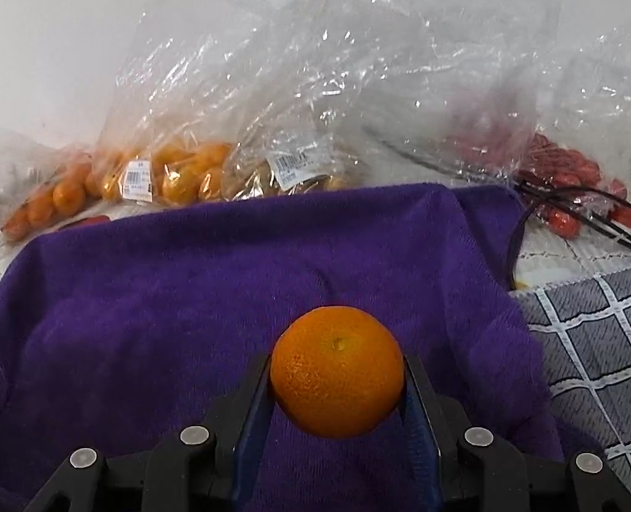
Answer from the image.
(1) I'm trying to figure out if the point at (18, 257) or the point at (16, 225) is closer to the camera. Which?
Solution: The point at (18, 257)
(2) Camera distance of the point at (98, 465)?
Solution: 2.5 inches
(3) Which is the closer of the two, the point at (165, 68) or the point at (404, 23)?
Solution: The point at (404, 23)
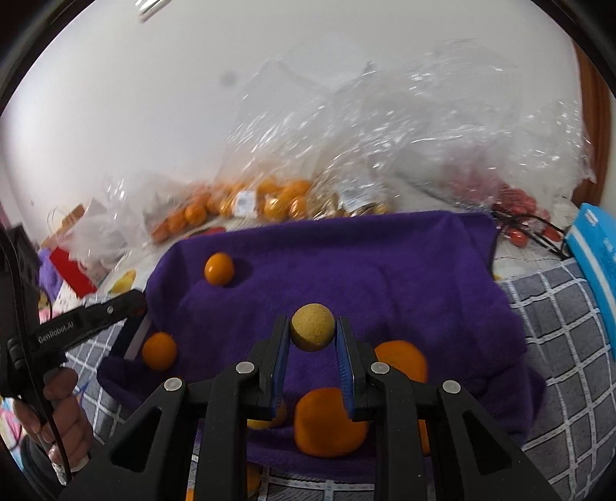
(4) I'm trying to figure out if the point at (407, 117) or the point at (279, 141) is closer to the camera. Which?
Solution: The point at (407, 117)
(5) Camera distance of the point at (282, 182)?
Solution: 12.4 inches
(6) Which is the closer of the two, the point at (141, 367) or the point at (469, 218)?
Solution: The point at (141, 367)
